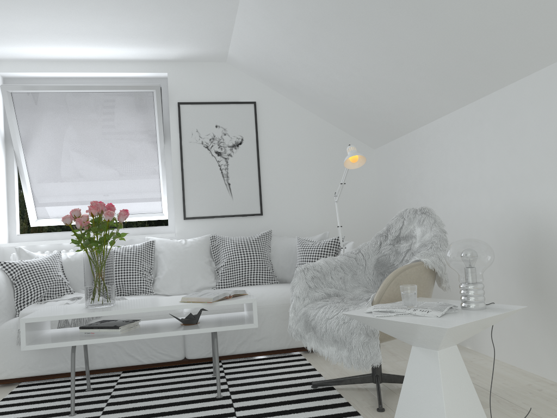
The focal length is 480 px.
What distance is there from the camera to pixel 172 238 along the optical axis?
4.32 metres

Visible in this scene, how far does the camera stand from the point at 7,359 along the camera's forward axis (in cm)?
304

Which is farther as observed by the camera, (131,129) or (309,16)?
(131,129)

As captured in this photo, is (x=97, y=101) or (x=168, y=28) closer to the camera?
(x=168, y=28)

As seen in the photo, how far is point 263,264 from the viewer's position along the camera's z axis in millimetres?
3858

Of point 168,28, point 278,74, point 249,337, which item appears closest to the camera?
point 249,337

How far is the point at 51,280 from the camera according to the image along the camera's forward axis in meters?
3.47

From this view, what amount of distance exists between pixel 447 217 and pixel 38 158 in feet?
11.6

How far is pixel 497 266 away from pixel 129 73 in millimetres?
3410

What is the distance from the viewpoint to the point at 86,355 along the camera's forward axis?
9.30 ft

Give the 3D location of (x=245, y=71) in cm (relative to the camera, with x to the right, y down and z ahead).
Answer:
(-31, -128, 448)

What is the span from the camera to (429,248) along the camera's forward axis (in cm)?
254

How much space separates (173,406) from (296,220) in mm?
2348

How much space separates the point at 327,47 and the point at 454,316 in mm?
2209

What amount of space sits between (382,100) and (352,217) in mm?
1318

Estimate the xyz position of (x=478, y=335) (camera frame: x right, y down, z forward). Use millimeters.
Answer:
(1314, 831, 3170)

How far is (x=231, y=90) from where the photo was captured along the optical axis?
4.50 m

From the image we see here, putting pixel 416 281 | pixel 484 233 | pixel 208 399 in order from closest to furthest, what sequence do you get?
pixel 416 281 → pixel 208 399 → pixel 484 233

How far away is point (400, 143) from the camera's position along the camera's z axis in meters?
4.17

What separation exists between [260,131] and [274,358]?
7.00ft

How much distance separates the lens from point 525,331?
2.72 metres

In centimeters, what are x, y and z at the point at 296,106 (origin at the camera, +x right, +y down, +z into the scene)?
(17, -97, 461)

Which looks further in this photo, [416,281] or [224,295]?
[224,295]
